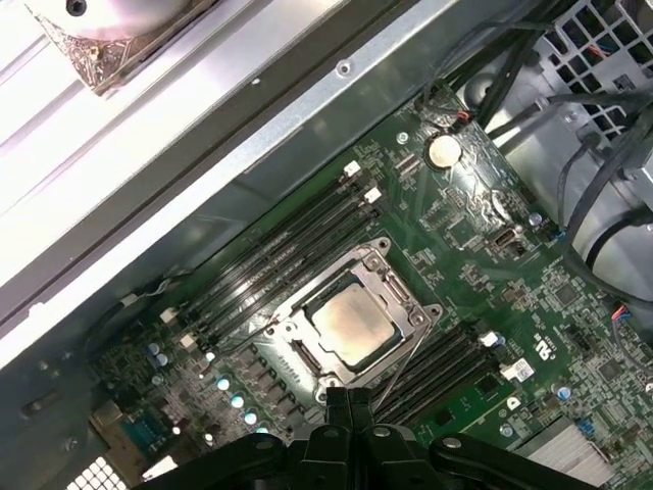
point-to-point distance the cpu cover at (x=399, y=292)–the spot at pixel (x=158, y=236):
17.4 centimeters
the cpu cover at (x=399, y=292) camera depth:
25.9 centimeters
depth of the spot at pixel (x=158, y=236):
11.9 centimeters
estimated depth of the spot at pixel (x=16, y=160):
29.3 centimeters
